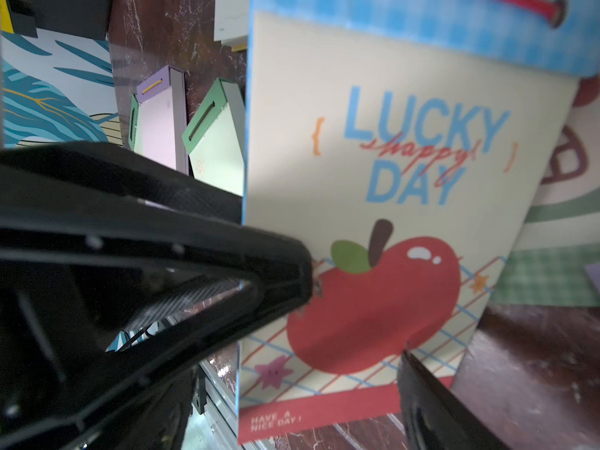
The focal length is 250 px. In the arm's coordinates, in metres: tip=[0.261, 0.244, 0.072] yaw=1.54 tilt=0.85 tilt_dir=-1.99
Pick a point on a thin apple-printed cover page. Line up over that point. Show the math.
Thin apple-printed cover page: at (402, 138)
Spot straight below the gripper: (293, 365)
Error right in the picture: about 0.031 m
Error up in the picture: about 0.075 m
Picture right, in the arm's axes = (cos(yaw), sin(yaw)) = (cos(1.54), sin(1.54)) = (0.031, 1.000)
Picture up, in the arm's axes = (-sin(yaw), cos(yaw)) = (-1.000, 0.031)
Move = error right * picture right + error up * picture up = 0.031 * (0.031, 1.000) + 0.075 * (-1.000, 0.031) = (-0.074, 0.033) m
Target = tip + move = (0.261, 0.244) + (-0.074, 0.033) = (0.187, 0.277) m
Length of the move = sqrt((-0.074)^2 + 0.033^2) = 0.081 m
Already lined up (within 0.02 m)? 0.081 >= 0.02, so no
